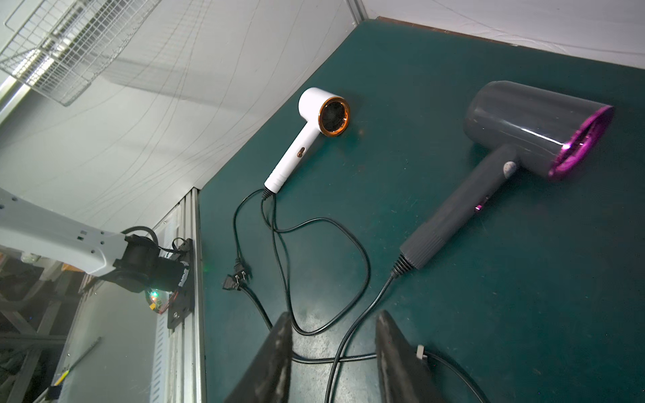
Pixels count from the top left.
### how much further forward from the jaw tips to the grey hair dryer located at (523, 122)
I'd say 7.6 in.

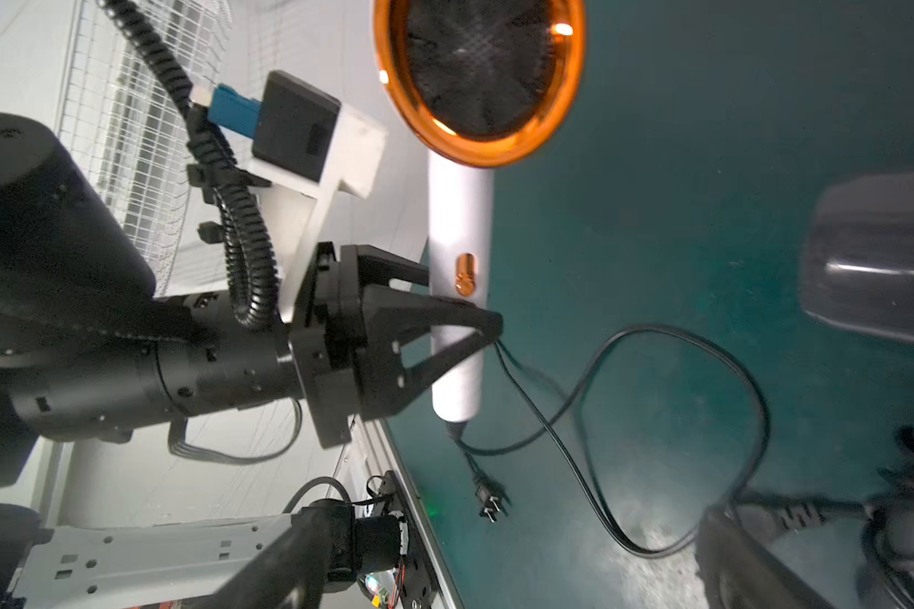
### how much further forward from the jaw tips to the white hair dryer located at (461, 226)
I'd say 5.2 in.

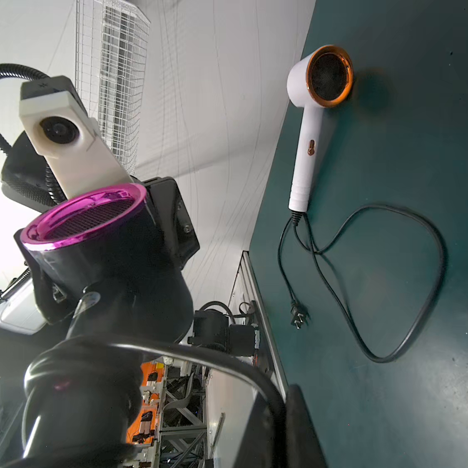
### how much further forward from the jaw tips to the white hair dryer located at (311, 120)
I'd say 17.2 in.

